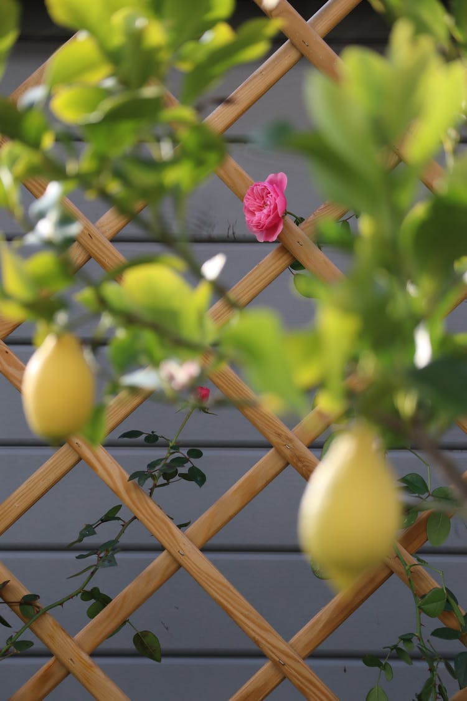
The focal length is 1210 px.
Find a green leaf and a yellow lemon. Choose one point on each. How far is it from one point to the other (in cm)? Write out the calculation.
Green leaf: pixel (263, 354), depth ≈ 67.6 cm
Yellow lemon: pixel (350, 508), depth ≈ 69.9 cm
Gap across the image ≈ 10.2 cm
Depth gap = 69.9 - 67.6 = 2.3 cm
Straight-line distance = sqrt(gap across the image^2 + depth gap^2) = sqrt(10.2^2 + 2.3^2) = 10.5 cm
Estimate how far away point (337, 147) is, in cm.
65.8
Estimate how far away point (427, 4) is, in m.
0.981
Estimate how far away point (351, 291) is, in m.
0.650
